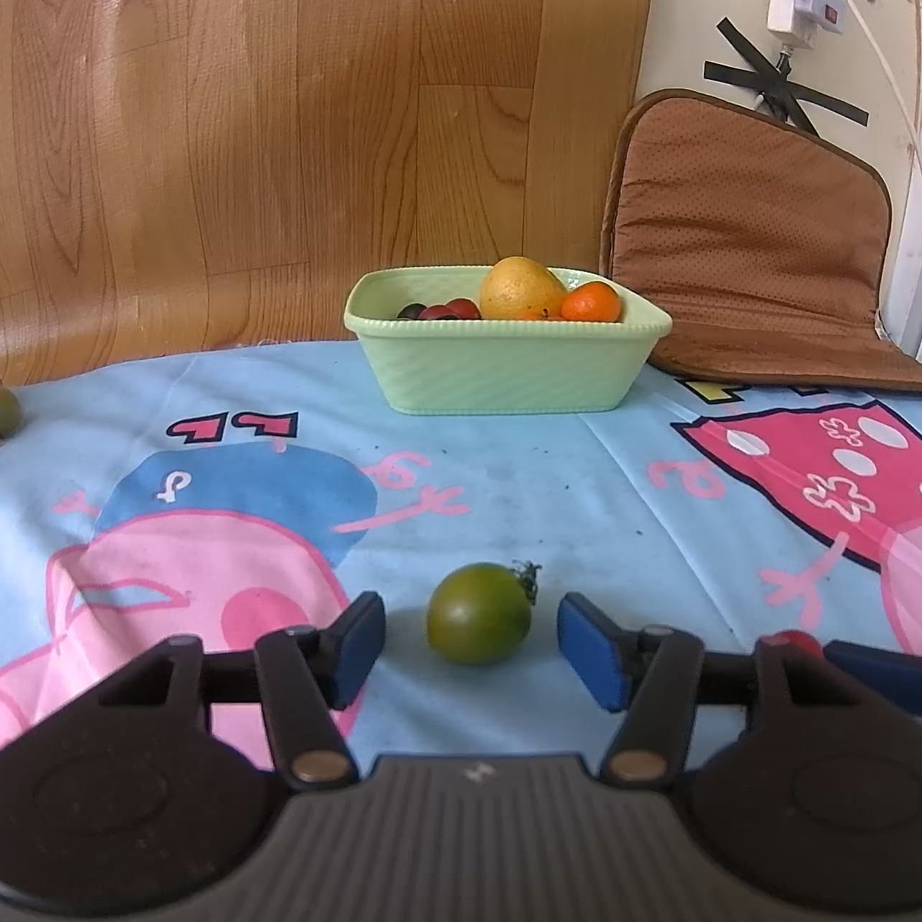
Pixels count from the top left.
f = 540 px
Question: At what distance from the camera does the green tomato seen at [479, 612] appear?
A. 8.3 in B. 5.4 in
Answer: B. 5.4 in

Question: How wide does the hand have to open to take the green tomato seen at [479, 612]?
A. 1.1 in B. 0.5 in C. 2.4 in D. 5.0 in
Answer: A. 1.1 in

